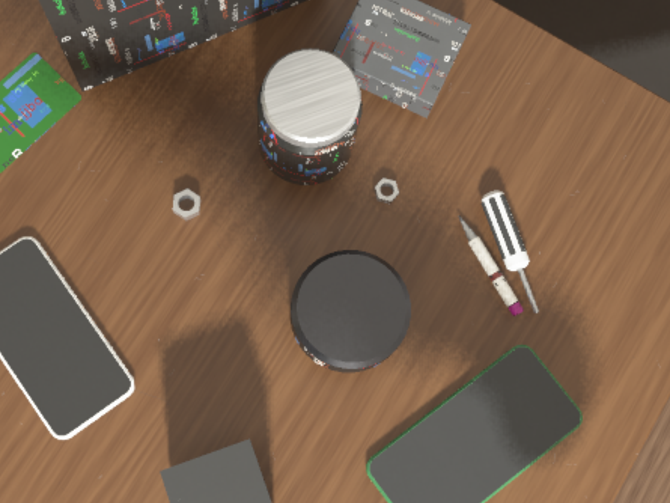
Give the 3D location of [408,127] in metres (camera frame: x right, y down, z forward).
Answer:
(0.056, -0.095, 0.769)

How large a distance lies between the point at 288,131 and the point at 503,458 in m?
0.28

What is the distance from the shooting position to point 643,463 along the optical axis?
1.44 meters

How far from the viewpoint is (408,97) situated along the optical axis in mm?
749

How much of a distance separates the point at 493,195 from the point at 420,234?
2.37 inches

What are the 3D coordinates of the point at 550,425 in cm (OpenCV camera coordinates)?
(15.4, 12.4, 71.7)

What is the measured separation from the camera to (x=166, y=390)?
712 mm

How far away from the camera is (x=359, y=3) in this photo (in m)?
0.76

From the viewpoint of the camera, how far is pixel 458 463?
70.7 cm

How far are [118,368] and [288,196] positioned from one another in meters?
0.18

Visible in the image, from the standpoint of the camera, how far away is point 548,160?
30.32 inches

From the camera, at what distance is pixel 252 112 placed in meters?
0.76

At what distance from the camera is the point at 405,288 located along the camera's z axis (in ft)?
2.32

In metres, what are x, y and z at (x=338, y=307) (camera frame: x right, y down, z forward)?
(0.002, 0.040, 0.698)

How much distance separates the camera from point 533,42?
791 millimetres
